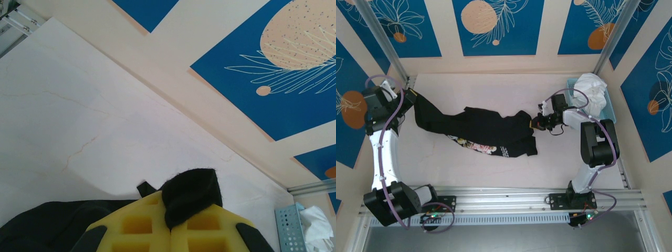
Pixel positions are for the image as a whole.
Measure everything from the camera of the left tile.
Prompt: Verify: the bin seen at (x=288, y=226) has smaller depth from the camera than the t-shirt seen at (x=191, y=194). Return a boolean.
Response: false

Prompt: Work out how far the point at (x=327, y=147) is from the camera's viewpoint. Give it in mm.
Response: Somewhere near 687 millimetres.

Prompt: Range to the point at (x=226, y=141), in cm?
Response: 71.9 centimetres or so.

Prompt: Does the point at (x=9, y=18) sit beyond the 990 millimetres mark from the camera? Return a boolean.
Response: false

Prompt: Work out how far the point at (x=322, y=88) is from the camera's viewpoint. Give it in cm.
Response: The camera is 51.1 centimetres from the point at (x=322, y=88).

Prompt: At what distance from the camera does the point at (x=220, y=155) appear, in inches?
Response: Roughly 26.3 inches.

